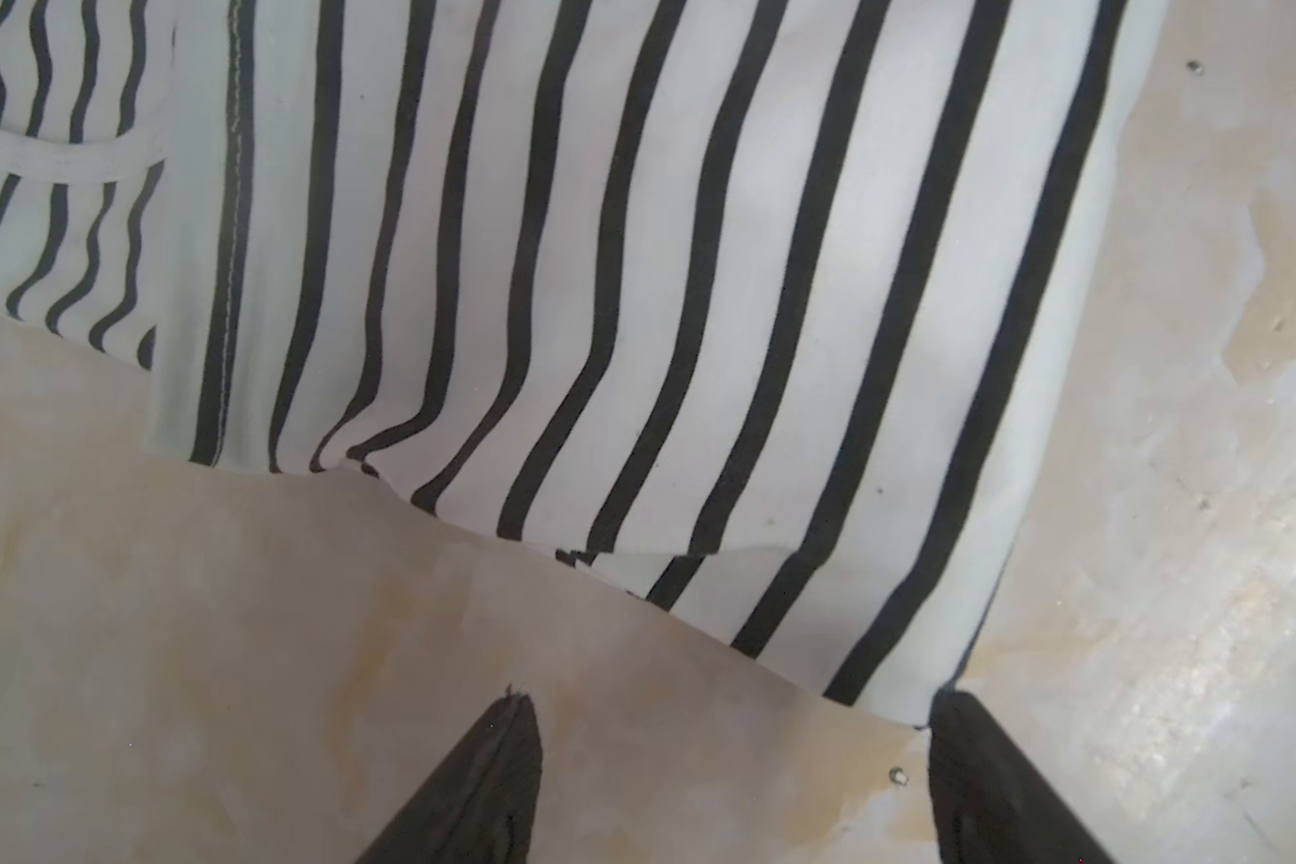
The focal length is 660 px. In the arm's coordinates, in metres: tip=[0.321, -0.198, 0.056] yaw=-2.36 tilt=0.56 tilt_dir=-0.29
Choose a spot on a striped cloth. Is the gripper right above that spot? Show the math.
Striped cloth: pixel (613, 227)
Spot straight below the gripper: (781, 628)
Offset right in the picture ≈ -0.034 m
Offset up in the picture ≈ 0.080 m
Picture right, in the arm's axes = (cos(yaw), sin(yaw)) = (cos(-2.36), sin(-2.36)) = (-0.710, -0.704)
Picture up, in the arm's axes = (-sin(yaw), cos(yaw)) = (0.704, -0.710)
Move = offset right * picture right + offset up * picture up = -0.034 * (-0.710, -0.704) + 0.080 * (0.704, -0.710) = (0.080, -0.033) m
New position = tip + move = (0.321, -0.198) + (0.080, -0.033) = (0.401, -0.231) m
Distance to move = sqrt(0.080^2 + (-0.033)^2) = 0.087 m
Lined up (within 0.02 m)? 0.087 >= 0.02, so no
